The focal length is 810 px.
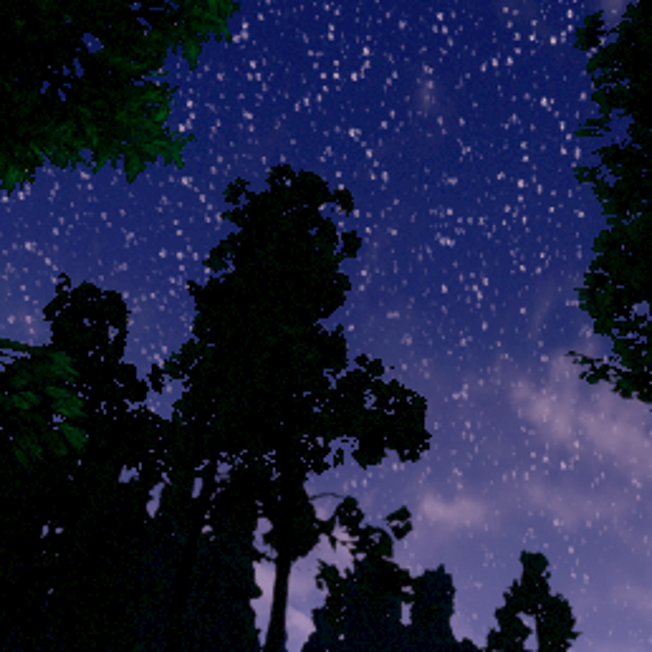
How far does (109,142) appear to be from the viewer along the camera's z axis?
2441 mm

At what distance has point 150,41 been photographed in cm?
246

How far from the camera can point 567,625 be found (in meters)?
66.3

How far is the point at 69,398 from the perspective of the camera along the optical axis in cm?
335

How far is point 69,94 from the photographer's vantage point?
2.05m
